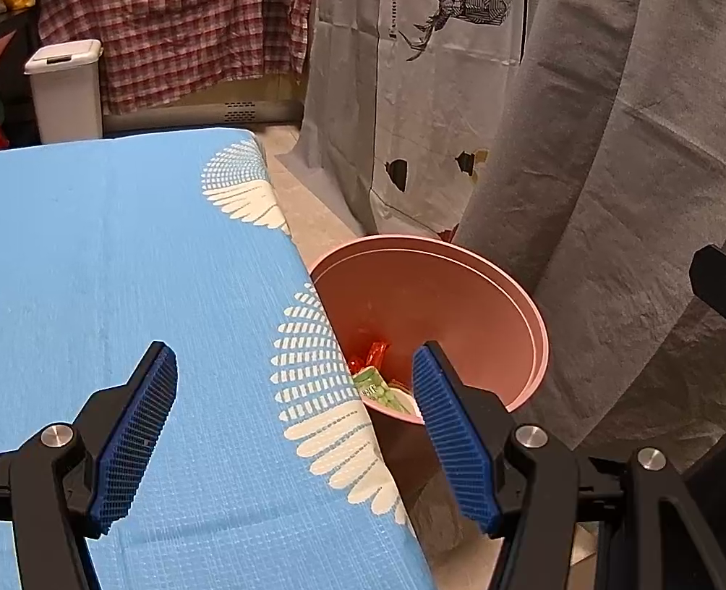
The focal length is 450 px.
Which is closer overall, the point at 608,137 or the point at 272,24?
the point at 608,137

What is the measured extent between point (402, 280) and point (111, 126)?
1138mm

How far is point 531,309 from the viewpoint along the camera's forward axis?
0.444 m

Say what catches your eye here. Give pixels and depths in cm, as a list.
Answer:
- counter (43,284): 30.5 cm
- bin (441,313): 54.4 cm
- wrapper (372,353): 56.0 cm
- deer-print cloth (448,53): 55.5 cm

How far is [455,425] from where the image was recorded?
9.6 centimetres

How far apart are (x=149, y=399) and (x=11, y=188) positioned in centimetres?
49.1

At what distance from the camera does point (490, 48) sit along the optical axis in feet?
1.644

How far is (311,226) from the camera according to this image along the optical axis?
0.988 meters

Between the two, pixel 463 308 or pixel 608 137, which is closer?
pixel 608 137

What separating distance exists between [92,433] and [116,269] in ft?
1.020

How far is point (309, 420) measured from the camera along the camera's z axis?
27.2cm

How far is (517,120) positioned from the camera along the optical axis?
1.435 ft

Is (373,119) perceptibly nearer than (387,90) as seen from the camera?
No

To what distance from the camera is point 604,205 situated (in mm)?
415

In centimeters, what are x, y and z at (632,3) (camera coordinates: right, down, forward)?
(28.5, -26.9, 31.2)

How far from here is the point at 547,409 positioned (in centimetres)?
51.2

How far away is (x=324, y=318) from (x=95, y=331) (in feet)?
0.573

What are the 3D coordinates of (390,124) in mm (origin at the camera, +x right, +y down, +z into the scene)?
(53, -286, 719)
